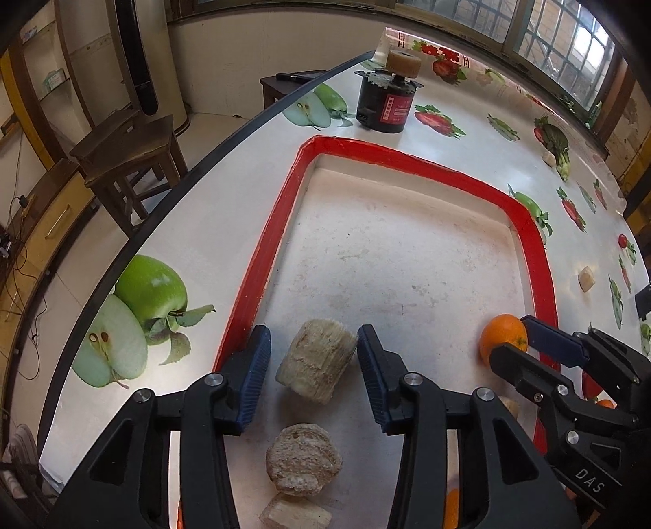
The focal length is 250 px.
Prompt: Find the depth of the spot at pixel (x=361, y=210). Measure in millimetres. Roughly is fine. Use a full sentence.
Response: Along the camera's viewing axis, the spot at pixel (x=361, y=210) is 173 mm out.

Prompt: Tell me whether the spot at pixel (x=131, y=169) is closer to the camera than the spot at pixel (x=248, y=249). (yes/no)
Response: No.

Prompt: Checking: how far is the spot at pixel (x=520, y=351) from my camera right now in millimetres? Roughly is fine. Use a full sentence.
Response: Along the camera's viewing axis, the spot at pixel (x=520, y=351) is 90 mm out.

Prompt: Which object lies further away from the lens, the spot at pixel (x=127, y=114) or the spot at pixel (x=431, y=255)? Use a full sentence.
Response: Comparing how far the spot at pixel (x=127, y=114) and the spot at pixel (x=431, y=255) are from the camera, the farther is the spot at pixel (x=127, y=114).

